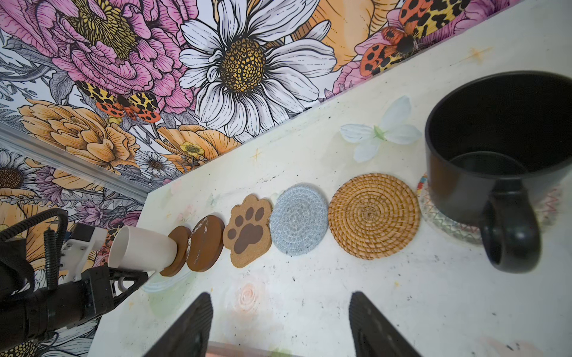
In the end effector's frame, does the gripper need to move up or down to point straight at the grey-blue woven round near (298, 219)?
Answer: down
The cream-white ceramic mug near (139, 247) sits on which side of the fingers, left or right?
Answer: left
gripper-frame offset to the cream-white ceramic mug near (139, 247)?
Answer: left: 26.2 cm, down: 17.4 cm, forward: 23.3 cm
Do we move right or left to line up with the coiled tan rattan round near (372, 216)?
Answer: right
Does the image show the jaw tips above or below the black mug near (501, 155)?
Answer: below
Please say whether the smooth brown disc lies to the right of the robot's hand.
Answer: no
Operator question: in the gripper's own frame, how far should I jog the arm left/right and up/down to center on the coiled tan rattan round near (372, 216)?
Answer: right: 11.9 cm, down: 5.5 cm
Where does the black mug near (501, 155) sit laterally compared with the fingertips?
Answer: right: 21.4 cm
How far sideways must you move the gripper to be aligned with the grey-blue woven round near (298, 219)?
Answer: right: 3.2 cm
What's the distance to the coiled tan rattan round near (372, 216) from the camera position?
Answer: 25.1 cm
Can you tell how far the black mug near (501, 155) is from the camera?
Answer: 19.1 cm
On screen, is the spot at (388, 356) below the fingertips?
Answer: yes
